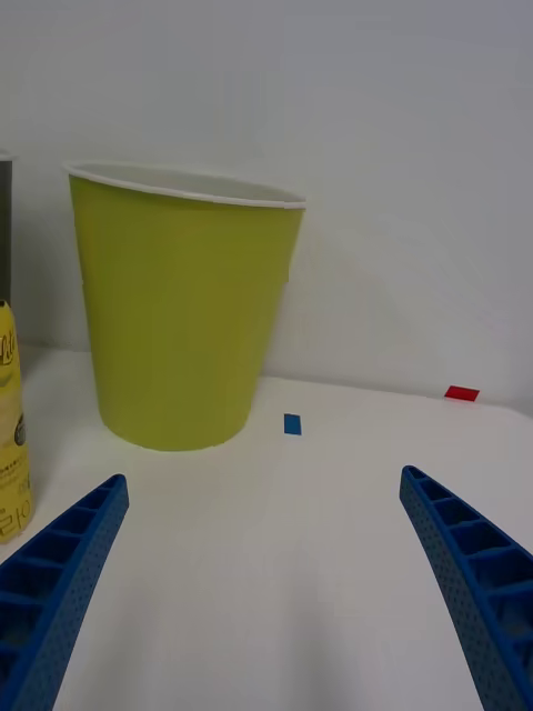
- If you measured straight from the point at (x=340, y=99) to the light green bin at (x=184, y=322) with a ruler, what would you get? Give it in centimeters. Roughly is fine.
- It's about 29 cm.
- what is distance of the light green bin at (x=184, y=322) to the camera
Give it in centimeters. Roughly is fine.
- It's roughly 34 cm from the lens.
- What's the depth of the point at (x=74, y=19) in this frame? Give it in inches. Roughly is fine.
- Estimated at 16 in.
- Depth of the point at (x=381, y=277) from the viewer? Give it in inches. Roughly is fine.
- Its depth is about 21 in.
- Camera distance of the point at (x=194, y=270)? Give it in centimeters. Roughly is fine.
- The point at (x=194, y=270) sits about 32 cm away.
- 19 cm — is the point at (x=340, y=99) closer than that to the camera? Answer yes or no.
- no
